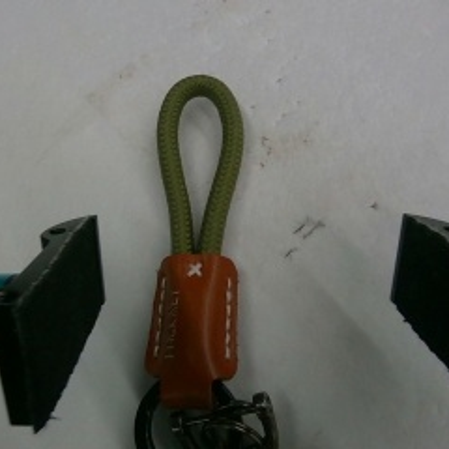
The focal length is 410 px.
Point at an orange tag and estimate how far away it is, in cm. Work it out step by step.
Location: (189, 350)
Edges: (190, 255), (190, 408)
Apparent size = 408 - 255 = 153 px
True size ≈ 3.9 cm
Distance from the camera = focal length * true size / apparent size = 410 * 3.9 / 153 = 10.5 cm
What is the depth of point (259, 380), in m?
0.110
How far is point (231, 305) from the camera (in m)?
0.111
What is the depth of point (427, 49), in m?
0.144
